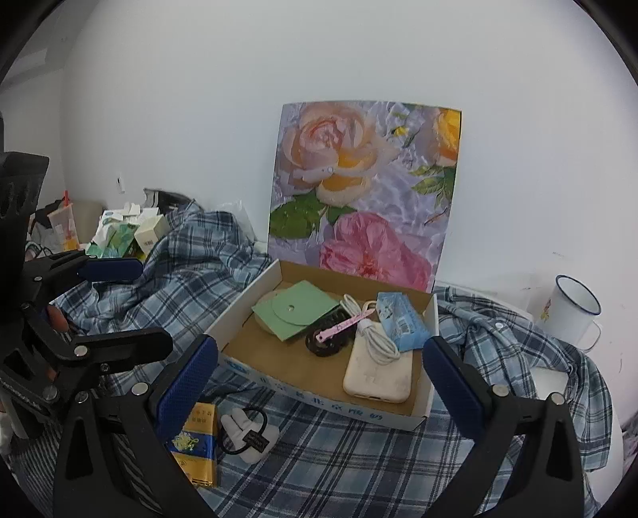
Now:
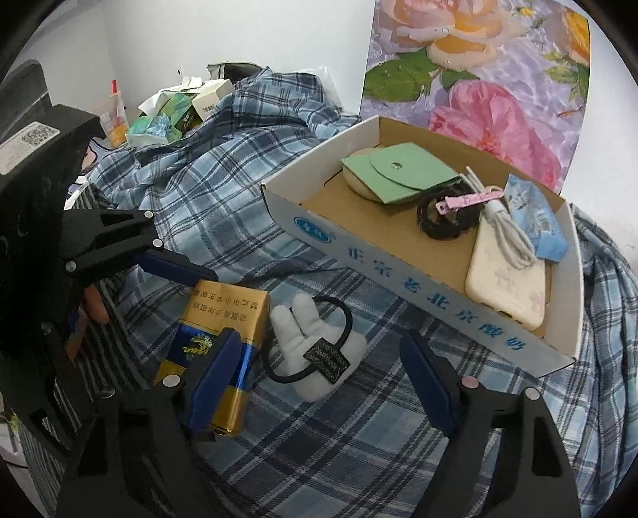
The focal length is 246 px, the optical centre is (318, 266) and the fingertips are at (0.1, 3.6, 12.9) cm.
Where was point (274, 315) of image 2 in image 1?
[222, 420]
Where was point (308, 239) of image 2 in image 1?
[235, 370]
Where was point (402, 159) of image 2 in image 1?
[294, 301]
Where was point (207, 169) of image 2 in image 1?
[155, 309]
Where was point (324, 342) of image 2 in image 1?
[252, 432]
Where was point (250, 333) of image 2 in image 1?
[210, 429]
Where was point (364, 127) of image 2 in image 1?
[268, 274]
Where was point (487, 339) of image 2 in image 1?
[358, 416]
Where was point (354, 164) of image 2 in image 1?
[260, 311]
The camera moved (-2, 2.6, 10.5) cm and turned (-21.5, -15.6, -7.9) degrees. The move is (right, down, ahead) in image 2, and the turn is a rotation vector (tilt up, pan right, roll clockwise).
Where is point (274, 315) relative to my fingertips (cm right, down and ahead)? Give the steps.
In image 1: (222, 420)
Lens distortion: too large to triangulate
Depth by eye ≈ 12.1 cm
Right of the camera = (x - centre x) * depth / focal length = (274 - 318) * 12.1 / 246 = -2.2 cm
Down from the camera = (y - centre y) * depth / focal length = (315 - 266) * 12.1 / 246 = 2.4 cm
From the fingertips = (right, down, depth) - fingertips = (-2.2, 2.4, 12.1) - (0.1, 3.6, 12.9) = (-2.3, -1.2, -0.8) cm
Would closing now pinch that exact spot? maybe
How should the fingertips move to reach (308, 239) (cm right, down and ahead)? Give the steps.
In image 1: (235, 370)
Lens distortion: too large to triangulate
Depth by eye ≈ 17.6 cm
Right of the camera = (x - centre x) * depth / focal length = (308 - 318) * 17.6 / 246 = -0.7 cm
Down from the camera = (y - centre y) * depth / focal length = (239 - 266) * 17.6 / 246 = -1.9 cm
From the fingertips = (right, down, depth) - fingertips = (-0.7, -1.9, 17.6) - (0.1, 3.6, 12.9) = (-0.8, -5.5, 4.7) cm
Would closing now pinch that exact spot? no
